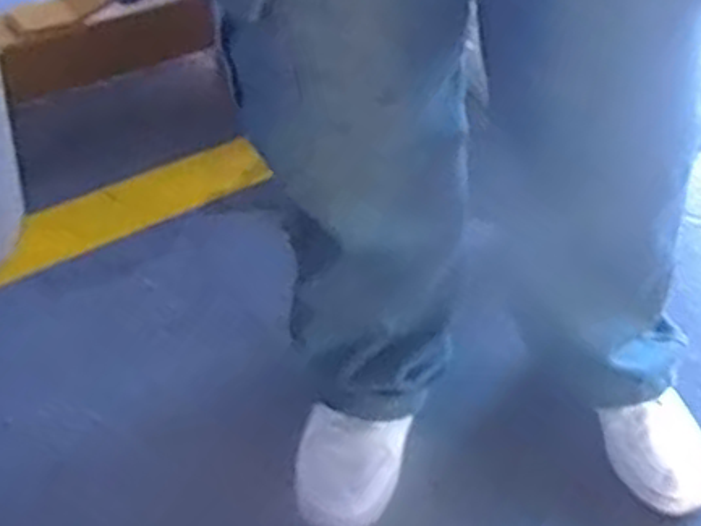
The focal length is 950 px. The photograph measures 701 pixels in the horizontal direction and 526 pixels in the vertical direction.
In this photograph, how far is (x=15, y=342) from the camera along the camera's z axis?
43.11 inches

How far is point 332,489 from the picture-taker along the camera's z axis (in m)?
0.936

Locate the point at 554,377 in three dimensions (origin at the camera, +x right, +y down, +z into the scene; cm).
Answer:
(21.5, 11.9, 100.1)

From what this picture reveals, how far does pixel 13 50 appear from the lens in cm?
137.1

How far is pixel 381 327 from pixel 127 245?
17.33 inches

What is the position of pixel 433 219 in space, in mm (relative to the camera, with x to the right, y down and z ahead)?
(78, -41, 888)

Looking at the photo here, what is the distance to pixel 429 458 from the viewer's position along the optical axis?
100.5 cm

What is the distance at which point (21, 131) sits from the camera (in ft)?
4.617

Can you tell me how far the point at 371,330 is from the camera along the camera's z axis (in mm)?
935

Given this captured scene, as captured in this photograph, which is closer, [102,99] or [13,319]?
[13,319]

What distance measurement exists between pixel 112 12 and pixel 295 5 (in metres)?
0.865

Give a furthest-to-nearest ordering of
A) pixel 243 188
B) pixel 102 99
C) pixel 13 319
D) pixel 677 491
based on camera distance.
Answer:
pixel 102 99
pixel 243 188
pixel 13 319
pixel 677 491

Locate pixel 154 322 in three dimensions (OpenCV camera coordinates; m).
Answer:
(-0.220, 0.065, 1.148)

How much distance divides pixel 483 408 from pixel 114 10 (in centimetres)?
83.0

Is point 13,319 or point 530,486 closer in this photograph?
point 530,486

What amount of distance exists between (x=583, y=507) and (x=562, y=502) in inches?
0.84

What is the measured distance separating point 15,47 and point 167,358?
55.0cm

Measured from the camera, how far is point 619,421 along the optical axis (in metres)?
0.970

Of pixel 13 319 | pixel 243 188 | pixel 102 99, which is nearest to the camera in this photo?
pixel 13 319

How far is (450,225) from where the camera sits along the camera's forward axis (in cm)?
90.6

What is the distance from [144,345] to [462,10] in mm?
587

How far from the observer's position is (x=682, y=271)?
1205 millimetres
